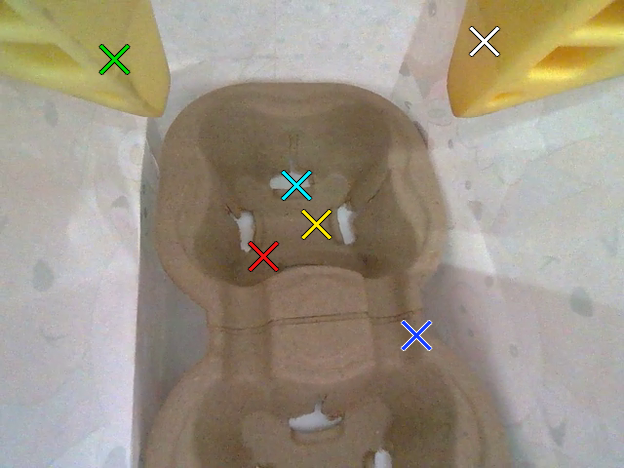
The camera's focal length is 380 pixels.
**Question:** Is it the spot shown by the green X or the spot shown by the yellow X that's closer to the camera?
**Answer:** The spot shown by the green X.

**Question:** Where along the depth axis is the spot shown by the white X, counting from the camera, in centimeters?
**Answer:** 7.8 centimetres.

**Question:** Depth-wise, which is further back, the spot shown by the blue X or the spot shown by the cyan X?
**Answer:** The spot shown by the cyan X.

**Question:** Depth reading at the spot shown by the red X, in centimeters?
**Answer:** 17.7 centimetres.

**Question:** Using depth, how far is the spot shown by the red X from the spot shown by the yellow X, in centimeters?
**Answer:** 3.1 centimetres.

